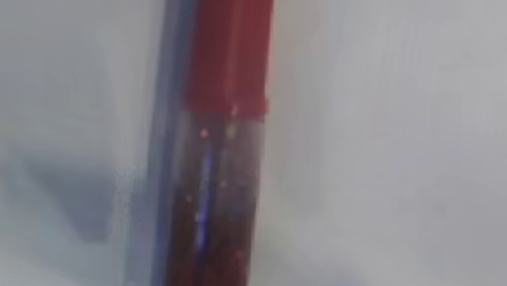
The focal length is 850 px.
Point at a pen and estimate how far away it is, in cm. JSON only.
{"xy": [217, 158], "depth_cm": 13.1}
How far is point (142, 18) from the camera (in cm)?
13.3
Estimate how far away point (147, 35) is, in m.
0.133
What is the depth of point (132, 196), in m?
0.139
